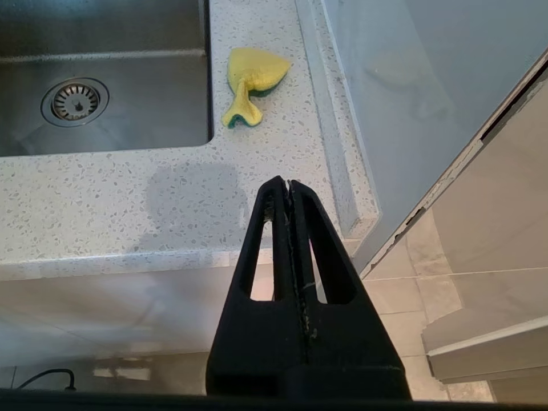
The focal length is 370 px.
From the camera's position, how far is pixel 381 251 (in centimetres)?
28.1

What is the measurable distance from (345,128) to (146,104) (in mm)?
447

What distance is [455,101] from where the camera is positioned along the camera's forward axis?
6.79 inches

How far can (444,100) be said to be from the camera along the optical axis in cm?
18.0

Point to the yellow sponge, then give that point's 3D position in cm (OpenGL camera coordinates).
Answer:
[250, 83], at (-2.2, 11.3, -33.9)

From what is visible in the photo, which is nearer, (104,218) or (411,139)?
(411,139)

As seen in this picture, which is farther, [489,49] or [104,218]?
[104,218]

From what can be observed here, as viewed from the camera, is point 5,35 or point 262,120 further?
point 5,35

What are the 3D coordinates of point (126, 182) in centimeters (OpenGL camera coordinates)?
(-12.2, 1.9, -29.6)

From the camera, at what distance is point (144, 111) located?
2.027 feet

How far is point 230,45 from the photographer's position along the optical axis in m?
0.39

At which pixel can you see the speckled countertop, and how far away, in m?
(57, 200), 0.284 m

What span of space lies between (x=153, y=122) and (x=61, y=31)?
0.23 metres

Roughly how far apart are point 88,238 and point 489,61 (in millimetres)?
272

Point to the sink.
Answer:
(148,120)

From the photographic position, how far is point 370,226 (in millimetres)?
276

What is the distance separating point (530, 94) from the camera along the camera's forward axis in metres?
0.14

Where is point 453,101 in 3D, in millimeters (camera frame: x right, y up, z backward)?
(82, 48, -173)

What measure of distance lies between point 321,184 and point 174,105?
409 millimetres

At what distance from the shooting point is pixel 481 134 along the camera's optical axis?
16.1 centimetres
